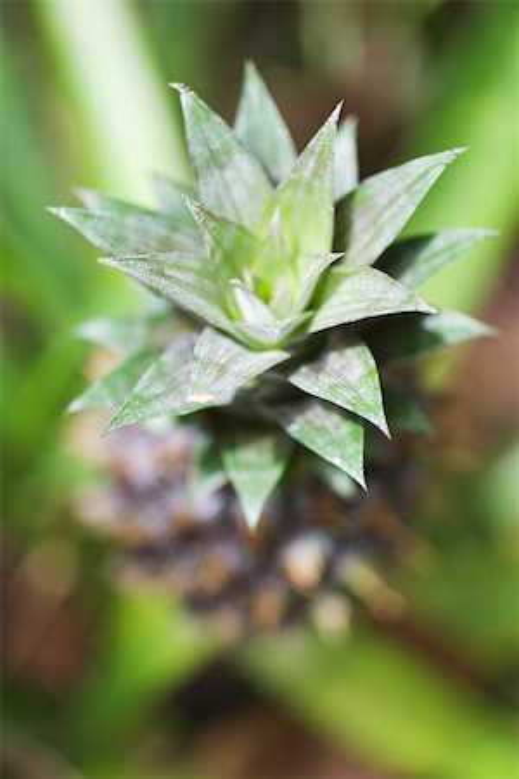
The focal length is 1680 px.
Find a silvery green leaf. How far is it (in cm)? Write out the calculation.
Pixel: (308, 196)
Edge pixels: (298, 255), (338, 106)
Span in the image = √((338 − 298)² + (255 − 106)²) = 154 px
True span ≈ 2.9 cm
Distance = focal length × true span / span in the image = 1680 × 2.9 / 154 = 31.6 cm
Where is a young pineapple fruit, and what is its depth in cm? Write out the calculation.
Pixel: (267, 362)
Edge pixels: (241, 622), (256, 71)
Span in the image = √((256 − 241)² + (622 − 71)²) = 551 px
True span ≈ 10.8 cm
Distance = focal length × true span / span in the image = 1680 × 10.8 / 551 = 32.9 cm
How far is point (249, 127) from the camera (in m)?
0.34
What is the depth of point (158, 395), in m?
0.31
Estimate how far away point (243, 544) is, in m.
0.39
